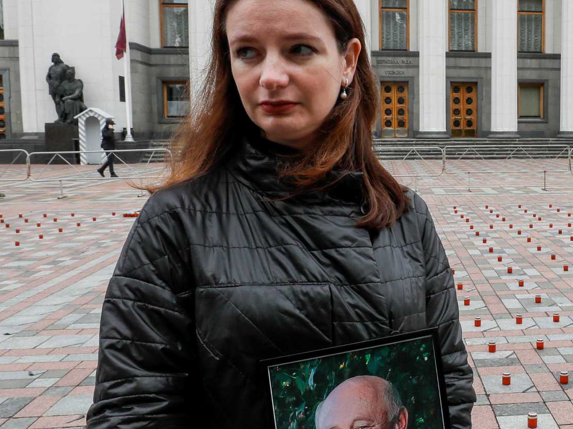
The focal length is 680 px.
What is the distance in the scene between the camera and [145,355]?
137 centimetres

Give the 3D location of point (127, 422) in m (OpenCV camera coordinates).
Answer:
(-0.28, 0.38, 1.33)

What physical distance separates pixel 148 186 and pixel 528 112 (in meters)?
33.9

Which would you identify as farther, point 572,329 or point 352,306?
point 572,329

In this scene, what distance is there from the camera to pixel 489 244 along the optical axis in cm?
954

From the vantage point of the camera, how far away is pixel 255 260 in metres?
1.45

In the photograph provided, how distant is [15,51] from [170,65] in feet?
20.8

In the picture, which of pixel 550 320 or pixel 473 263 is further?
pixel 473 263

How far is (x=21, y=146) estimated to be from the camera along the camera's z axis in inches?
1194

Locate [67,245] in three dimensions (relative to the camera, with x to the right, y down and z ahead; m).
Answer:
(-3.10, 0.43, 10.74)

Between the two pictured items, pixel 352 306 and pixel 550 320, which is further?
pixel 550 320

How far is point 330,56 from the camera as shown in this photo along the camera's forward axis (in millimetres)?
1514

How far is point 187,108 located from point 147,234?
1.22 ft

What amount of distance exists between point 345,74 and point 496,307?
5333 mm

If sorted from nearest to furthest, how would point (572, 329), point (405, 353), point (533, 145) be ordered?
point (405, 353) → point (572, 329) → point (533, 145)

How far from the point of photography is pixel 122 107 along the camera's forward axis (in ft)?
99.8

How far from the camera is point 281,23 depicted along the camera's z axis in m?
1.45

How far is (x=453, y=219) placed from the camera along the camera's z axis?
12.0m

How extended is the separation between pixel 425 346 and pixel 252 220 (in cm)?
45

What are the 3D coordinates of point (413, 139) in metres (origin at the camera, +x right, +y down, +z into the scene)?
(5.85, -3.46, 30.39)

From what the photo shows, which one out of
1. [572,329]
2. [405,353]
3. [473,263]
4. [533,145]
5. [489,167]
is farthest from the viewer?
[533,145]

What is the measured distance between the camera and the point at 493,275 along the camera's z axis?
767cm

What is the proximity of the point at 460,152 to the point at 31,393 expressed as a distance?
2604 centimetres
